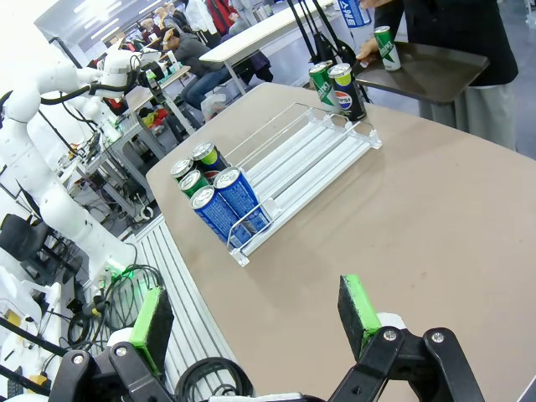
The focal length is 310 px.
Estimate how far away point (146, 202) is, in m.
2.71
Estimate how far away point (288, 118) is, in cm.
84.9
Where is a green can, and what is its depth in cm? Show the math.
Position in the image: (194, 180)
Edges: (181, 190), (202, 176)
Apparent size = sqrt((202 - 181)**2 + (190 - 176)**2) = 25 px
Real size ~ 4.9 cm
Depth = focal length * real size / apparent size = 310 * 4.9 / 25 = 60.8 cm
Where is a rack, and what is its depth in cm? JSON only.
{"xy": [289, 167], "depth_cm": 68.3}
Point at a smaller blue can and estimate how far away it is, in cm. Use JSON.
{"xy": [207, 203], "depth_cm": 49.1}
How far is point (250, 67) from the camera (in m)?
2.77
